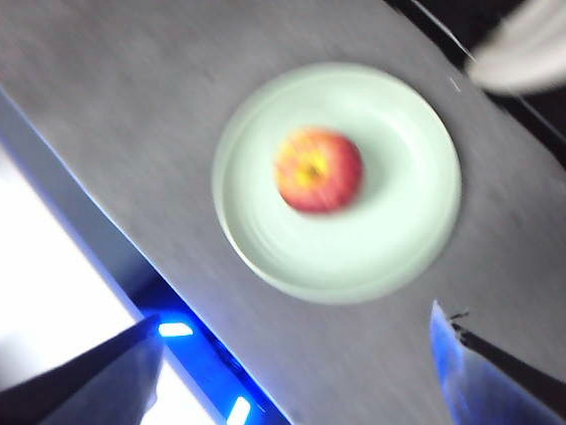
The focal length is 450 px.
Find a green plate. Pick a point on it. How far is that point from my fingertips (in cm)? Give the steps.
Where the fingertips would meet: pixel (300, 327), depth ≈ 13.4 cm
Green plate: pixel (356, 253), depth ≈ 38.4 cm
Forward = object depth - fingertip depth = 38.4 - 13.4 = 25.0 cm
Right of the fingertips ≈ 4.8 cm
Down from the fingertips ≈ -1.4 cm
Straight-line distance = sqrt(forward^2 + right^2 + down^2) = sqrt(25.0^2 + 4.8^2 + (-1.4)^2) = 25.5 cm
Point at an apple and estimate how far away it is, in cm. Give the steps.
Location: (318, 163)
Edges: (275, 170), (362, 170)
Apparent size = 362 - 275 = 87 px
Real size ≈ 6.5 cm
Depth = focal length * real size / apparent size = 450 * 6.5 / 87 = 33.6 cm
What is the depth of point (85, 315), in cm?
39.5
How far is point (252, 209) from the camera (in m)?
0.391
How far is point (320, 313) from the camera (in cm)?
38.8
